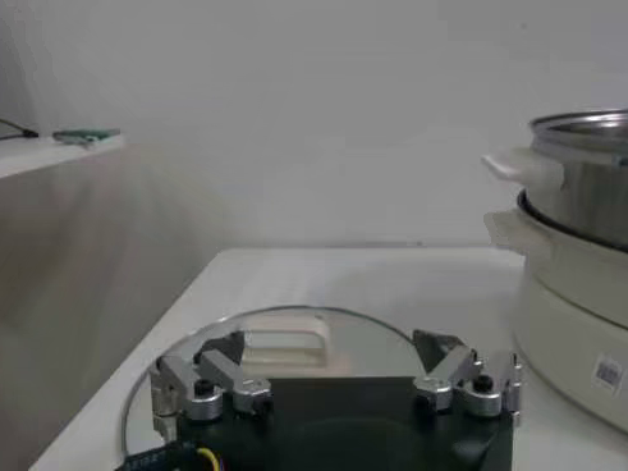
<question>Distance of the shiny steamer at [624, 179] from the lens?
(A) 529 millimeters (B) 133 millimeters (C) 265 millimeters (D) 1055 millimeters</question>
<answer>C</answer>
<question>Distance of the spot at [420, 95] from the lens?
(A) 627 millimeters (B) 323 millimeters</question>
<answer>A</answer>
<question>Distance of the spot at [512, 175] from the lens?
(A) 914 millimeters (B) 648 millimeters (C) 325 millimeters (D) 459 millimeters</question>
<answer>C</answer>
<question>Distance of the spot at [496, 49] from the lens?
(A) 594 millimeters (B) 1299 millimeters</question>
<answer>A</answer>
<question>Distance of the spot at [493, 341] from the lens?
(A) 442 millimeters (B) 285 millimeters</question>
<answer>A</answer>
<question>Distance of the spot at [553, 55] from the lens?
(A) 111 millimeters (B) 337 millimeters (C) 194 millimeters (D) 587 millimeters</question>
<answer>D</answer>
